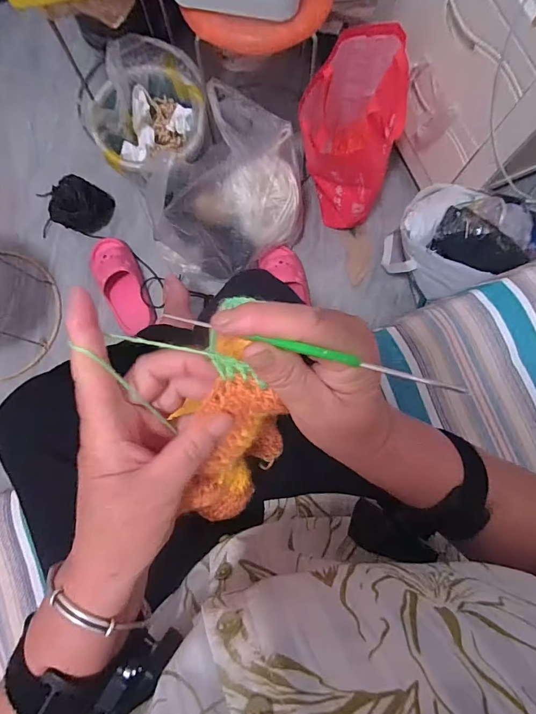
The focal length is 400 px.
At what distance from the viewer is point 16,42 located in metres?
1.291

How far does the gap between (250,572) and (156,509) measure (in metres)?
0.142

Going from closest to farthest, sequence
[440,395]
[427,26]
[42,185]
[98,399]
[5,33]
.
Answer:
1. [98,399]
2. [440,395]
3. [427,26]
4. [42,185]
5. [5,33]

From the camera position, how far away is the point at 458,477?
0.860ft

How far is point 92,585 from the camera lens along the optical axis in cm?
21.2

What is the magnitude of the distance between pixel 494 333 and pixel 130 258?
0.878 metres

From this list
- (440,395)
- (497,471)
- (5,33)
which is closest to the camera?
(497,471)

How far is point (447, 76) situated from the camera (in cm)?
87.1

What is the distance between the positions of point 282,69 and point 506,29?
650mm

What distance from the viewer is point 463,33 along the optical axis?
2.593ft

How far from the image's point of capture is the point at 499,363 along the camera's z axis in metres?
0.508

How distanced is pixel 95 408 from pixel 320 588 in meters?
0.155

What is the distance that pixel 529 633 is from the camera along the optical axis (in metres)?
0.181

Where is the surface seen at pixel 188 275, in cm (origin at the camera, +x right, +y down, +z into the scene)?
(-21.0, -21.5, 105.0)

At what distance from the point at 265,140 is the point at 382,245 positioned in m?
0.406

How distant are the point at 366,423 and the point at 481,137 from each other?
88.0 centimetres

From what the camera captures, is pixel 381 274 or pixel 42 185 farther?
pixel 42 185

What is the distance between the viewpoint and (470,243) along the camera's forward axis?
790 millimetres

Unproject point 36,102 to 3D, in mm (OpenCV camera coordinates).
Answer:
(-710, -781, 1220)

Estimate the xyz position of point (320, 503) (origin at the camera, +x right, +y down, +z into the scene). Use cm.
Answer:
(5.0, 14.0, 37.9)

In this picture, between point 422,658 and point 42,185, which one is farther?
point 42,185

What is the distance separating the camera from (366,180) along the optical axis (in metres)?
0.899
